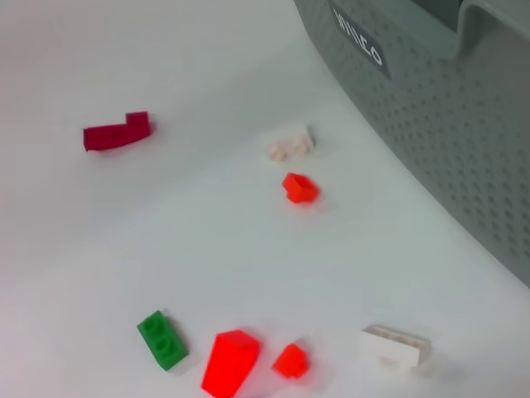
which direction does the green brick at column 158, row 333 have to move sideways to be centered in the pic?
right

Considering only width, is the green brick at column 158, row 333 too wide to pass between fingers opened to 4 centimeters?
no

